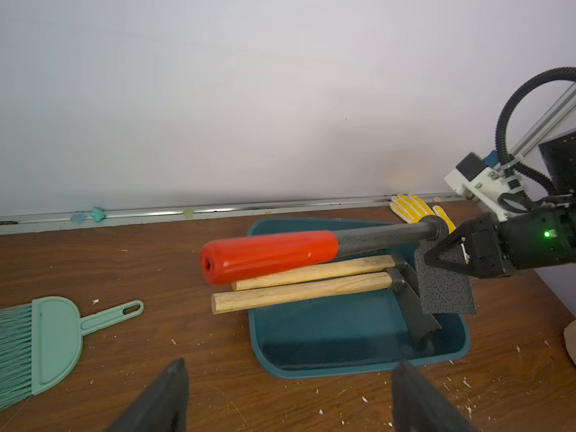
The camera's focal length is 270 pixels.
Input: What left-right shift would put the TCP in line with the mint-green brush at <25, 341>, in cm? No need to be exact.
Output: left 34 cm
Input: What advance is still needed to bring the fingertips level with the mint-green brush at <25, 341>, in cm? No need to be exact.
Output: 18 cm
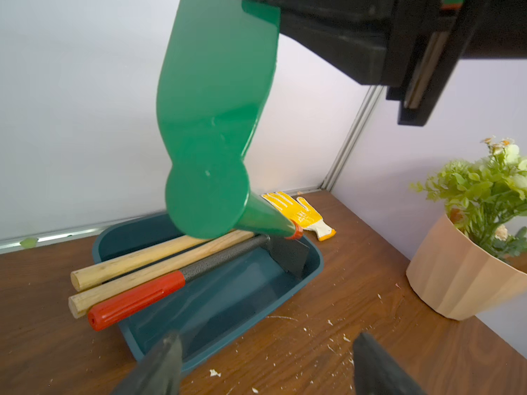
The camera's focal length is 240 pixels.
Input: What left-right shift would put the TCP in line with the red grip at <121, 306>, in cm? No need to be exact.
Output: left 16 cm
Input: What advance is still needed to bring the fingertips level with the red grip at <121, 306>, in cm? No need to be exact.
Output: 13 cm
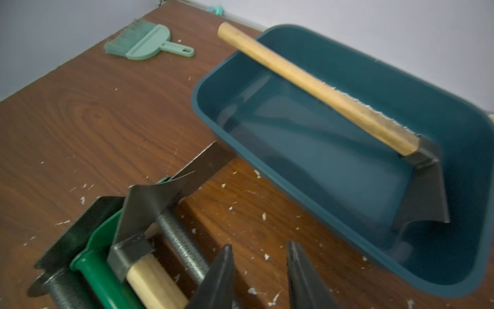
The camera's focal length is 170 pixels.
Input: What left-right shift would put the TCP in line with the pale wooden handle at <379, 127>, in cm? No need to be exact.
Output: right 16 cm
Input: What advance is still needed to bring the fingertips level with the pale wooden handle at <379, 127>, in cm? No need to be exact.
Output: 16 cm
